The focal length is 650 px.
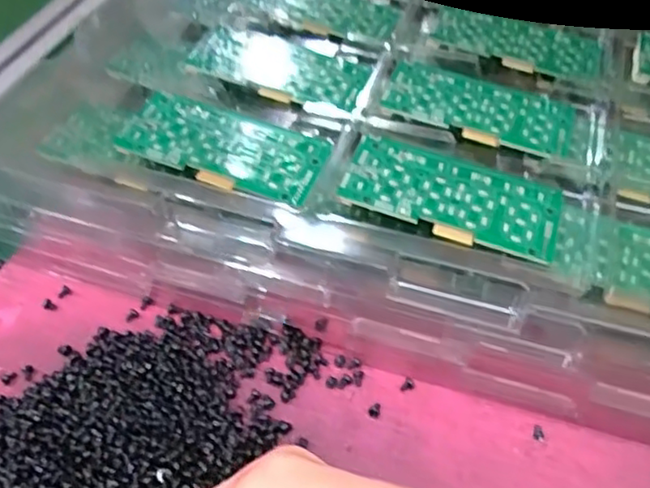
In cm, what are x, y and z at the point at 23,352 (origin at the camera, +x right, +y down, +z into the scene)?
(-13.5, 4.9, 29.1)

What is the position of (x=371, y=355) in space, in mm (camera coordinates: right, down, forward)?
(21, 50, 290)

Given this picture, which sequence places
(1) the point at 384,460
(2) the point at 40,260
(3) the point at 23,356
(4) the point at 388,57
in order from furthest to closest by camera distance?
(4) the point at 388,57
(2) the point at 40,260
(3) the point at 23,356
(1) the point at 384,460

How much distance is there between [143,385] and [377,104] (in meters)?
0.176

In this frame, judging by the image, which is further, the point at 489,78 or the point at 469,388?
the point at 489,78

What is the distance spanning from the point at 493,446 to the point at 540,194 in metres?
0.111

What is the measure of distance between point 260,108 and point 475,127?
0.107 m

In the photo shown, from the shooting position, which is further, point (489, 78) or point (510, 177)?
point (489, 78)

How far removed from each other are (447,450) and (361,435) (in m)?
0.035

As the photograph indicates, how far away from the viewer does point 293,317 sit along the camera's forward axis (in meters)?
0.300

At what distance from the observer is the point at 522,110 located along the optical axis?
1.087 ft

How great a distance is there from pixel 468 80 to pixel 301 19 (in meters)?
0.110

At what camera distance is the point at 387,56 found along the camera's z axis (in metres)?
0.362

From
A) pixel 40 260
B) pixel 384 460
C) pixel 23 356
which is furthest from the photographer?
pixel 40 260

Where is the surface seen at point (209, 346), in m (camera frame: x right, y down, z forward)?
(-0.052, 0.046, 0.291)

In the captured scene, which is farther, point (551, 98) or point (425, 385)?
point (551, 98)

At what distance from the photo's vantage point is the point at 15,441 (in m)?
0.252

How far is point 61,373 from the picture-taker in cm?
27.9

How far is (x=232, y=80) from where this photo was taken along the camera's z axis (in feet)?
1.115

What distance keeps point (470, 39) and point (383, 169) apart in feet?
0.409

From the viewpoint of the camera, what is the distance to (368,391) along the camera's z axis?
0.280 m

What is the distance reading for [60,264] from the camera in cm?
31.7

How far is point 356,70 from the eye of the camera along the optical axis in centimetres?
35.3
